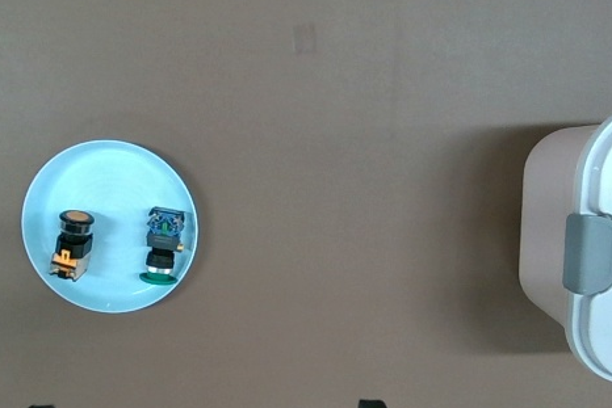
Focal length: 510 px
### how wide the light blue plate is in m? Leave out the unit.
0.184

### So how far is the light blue plate at column 114, row 180 from the container at column 590, row 190 in m? Leave out the unit.
0.432

### The container at column 590, row 190 vs the light blue plate, which is nearer the lens?
container

